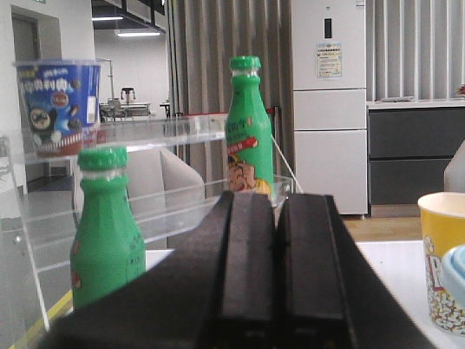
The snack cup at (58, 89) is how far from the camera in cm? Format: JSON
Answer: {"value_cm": 48.0}
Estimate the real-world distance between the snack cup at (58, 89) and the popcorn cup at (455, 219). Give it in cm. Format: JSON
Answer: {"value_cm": 51.9}
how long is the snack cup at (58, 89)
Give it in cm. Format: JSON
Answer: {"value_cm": 10.8}
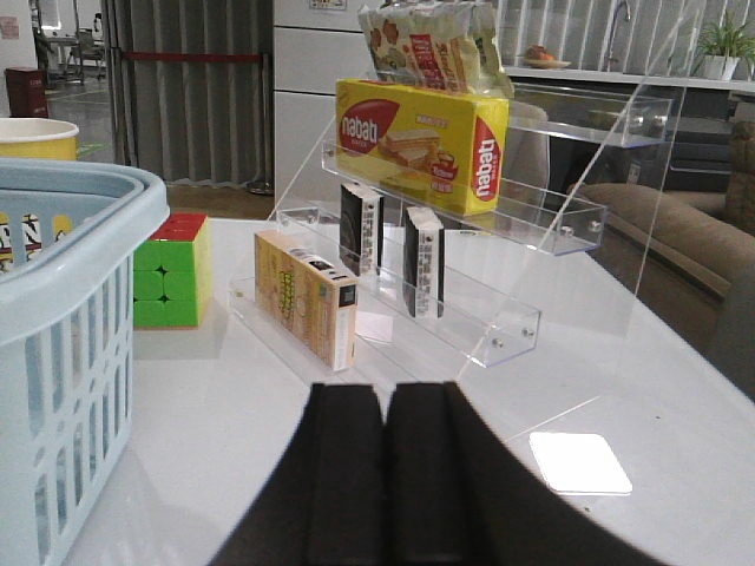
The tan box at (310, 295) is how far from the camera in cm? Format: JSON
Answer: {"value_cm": 50.7}
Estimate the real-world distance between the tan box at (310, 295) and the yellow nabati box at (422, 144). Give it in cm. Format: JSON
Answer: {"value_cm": 16.2}
